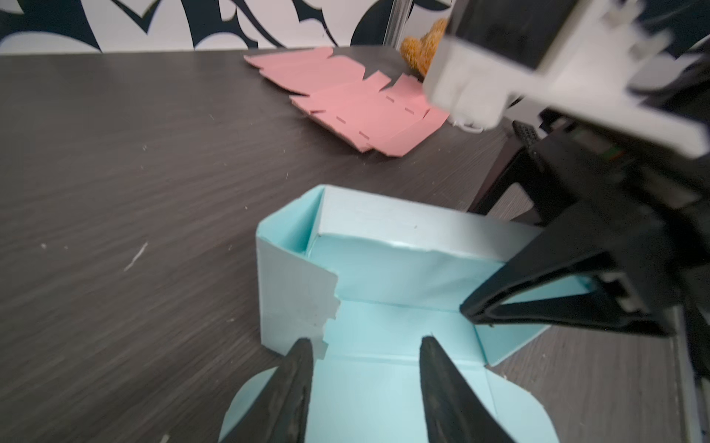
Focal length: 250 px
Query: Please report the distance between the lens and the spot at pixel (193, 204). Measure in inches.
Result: 8.8 in
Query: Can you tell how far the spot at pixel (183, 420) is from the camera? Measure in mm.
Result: 136 mm
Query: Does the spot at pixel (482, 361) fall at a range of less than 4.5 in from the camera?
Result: No
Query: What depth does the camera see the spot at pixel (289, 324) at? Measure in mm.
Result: 140 mm
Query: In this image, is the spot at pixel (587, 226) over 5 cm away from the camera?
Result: Yes
